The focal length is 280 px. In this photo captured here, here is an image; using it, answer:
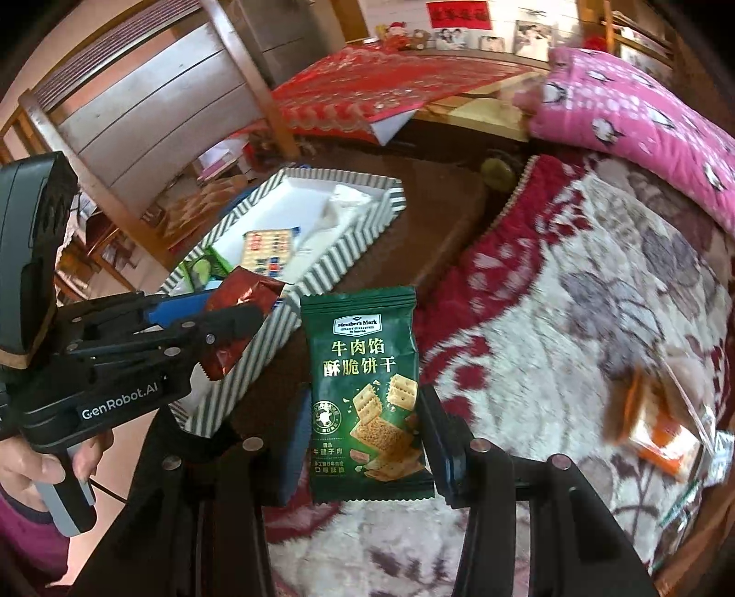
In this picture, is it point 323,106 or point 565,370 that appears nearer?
point 565,370

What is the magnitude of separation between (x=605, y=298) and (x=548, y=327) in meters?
0.082

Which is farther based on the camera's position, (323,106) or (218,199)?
(218,199)

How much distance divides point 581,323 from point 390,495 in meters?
0.204

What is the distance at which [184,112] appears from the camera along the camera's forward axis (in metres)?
0.308

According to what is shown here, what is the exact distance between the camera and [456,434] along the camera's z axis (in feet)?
0.267

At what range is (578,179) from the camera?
0.833ft

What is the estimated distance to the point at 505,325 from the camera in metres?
0.215

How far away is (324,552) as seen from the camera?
0.159 meters

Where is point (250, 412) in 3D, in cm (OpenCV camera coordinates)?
(-10.0, 8.5, 22.5)

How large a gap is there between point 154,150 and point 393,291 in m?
0.474

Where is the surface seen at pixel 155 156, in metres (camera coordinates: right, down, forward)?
(-0.340, -0.262, 0.311)

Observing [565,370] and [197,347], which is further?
[565,370]

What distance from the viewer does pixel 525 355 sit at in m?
0.197

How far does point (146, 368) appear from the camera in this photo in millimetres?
74

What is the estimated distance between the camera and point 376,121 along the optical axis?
1.642ft

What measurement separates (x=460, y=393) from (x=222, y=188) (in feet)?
3.344

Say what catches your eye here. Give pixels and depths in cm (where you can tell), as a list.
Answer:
- floral blanket (574, 294): 20.6 cm
- orange snack pack (662, 436)
- green biscuit packet (368, 391): 11.2 cm
